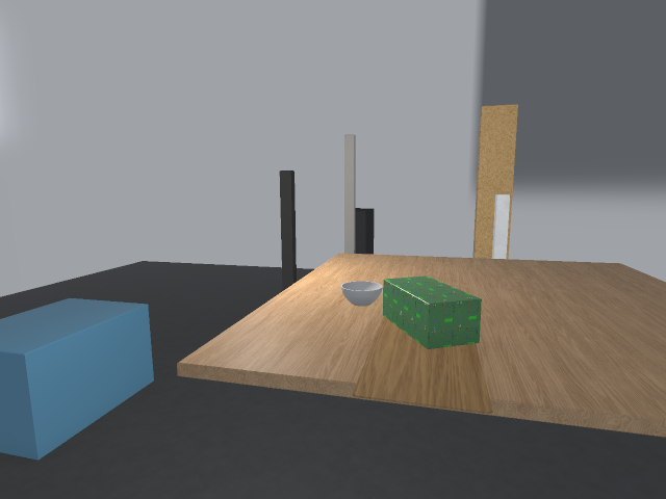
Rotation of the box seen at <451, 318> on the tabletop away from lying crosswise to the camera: 74 deg
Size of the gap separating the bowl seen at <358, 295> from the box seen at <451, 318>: 6.6 cm
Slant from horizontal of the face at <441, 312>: 90 deg
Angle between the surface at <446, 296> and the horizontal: 1 deg
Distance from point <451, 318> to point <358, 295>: 30.6 cm
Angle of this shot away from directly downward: 81 deg
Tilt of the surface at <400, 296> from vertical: 0 deg
